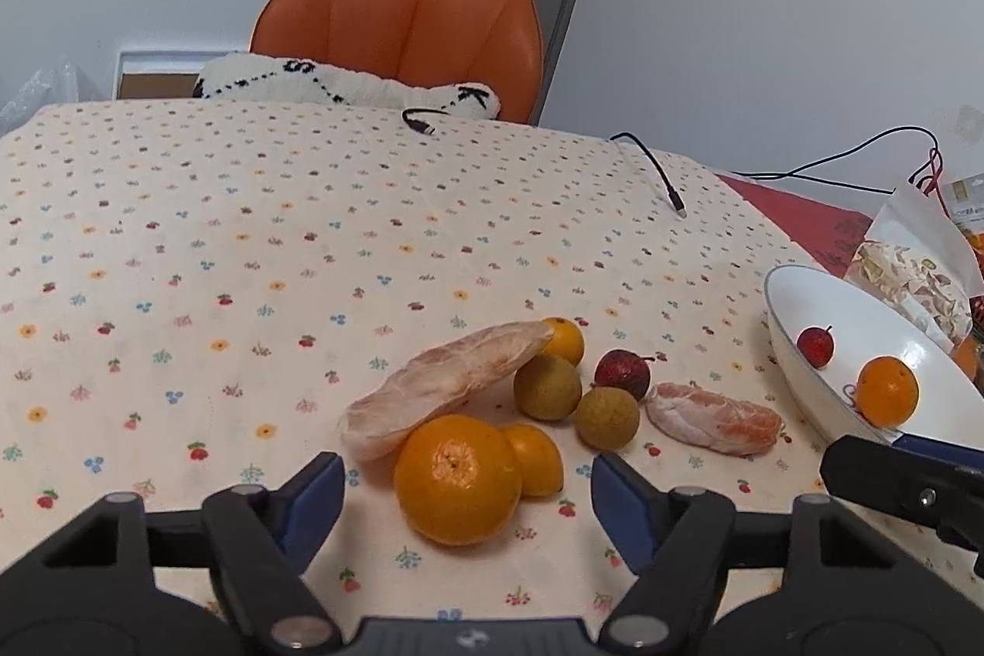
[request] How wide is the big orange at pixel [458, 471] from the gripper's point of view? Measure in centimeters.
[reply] roughly 4 cm
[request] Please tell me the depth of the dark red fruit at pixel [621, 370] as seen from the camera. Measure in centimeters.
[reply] The camera is 24 cm from the dark red fruit at pixel [621, 370].
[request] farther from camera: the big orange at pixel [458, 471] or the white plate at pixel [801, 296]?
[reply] The white plate, it's more distant.
